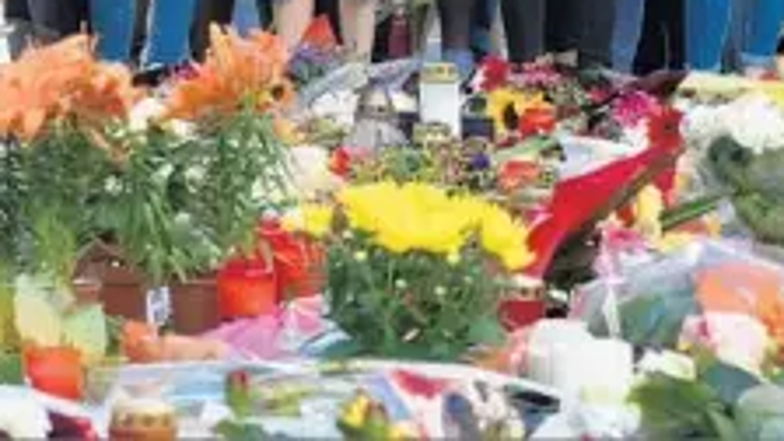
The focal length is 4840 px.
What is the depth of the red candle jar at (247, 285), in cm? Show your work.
Opposite edges: (247, 256), (247, 318)
Physical size ≈ 7.4 cm
Size in pixels = 318 - 256 = 62 px
Distance = focal length · physical size / size in pixels = 4840 · 7.4 / 62 = 577.7 cm
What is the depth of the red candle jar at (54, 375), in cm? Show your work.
Opposite edges: (24, 372), (85, 372)
Physical size ≈ 6.3 cm
Size in pixels = 85 - 24 = 61 px
Distance = focal length · physical size / size in pixels = 4840 · 6.3 / 61 = 499.9 cm
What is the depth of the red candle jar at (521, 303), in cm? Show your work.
Opposite edges: (520, 276), (520, 328)
Physical size ≈ 5.9 cm
Size in pixels = 328 - 276 = 52 px
Distance = focal length · physical size / size in pixels = 4840 · 5.9 / 52 = 549.2 cm
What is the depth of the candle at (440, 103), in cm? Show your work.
Opposite edges: (449, 63), (449, 134)
Physical size ≈ 11.5 cm
Size in pixels = 134 - 63 = 71 px
Distance = focal length · physical size / size in pixels = 4840 · 11.5 / 71 = 783.9 cm
